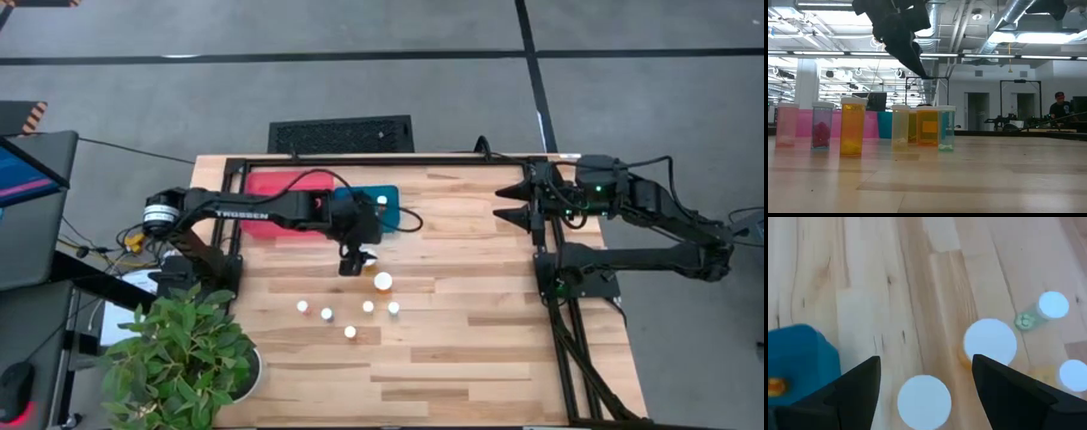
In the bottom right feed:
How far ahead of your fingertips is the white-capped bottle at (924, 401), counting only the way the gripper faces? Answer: Estimated 48 mm.
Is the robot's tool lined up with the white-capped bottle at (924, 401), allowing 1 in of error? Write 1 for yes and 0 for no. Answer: 0
